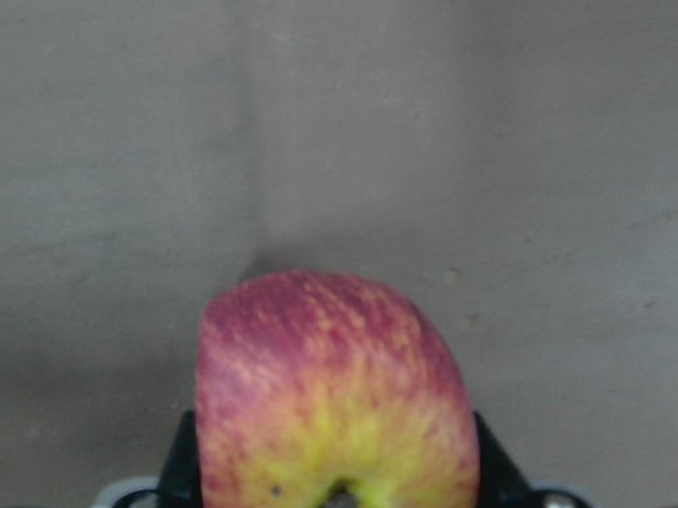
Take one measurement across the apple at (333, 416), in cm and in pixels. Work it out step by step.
Real span ≈ 5.4 cm
Endpoints: (197, 416), (472, 416)
Apparent span = 472 − 197 = 275 px
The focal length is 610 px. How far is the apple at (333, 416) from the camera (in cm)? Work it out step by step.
Distance from the camera = focal length × real span ÷ apparent span = 610 × 5.4 ÷ 275 = 12.0 cm
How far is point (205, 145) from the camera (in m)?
0.161
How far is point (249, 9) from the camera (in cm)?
15.7
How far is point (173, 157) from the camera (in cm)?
16.1
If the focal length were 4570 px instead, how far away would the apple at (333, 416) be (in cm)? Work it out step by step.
Distance from the camera = focal length × real span ÷ apparent span = 4570 × 5.4 ÷ 275 = 89.7 cm
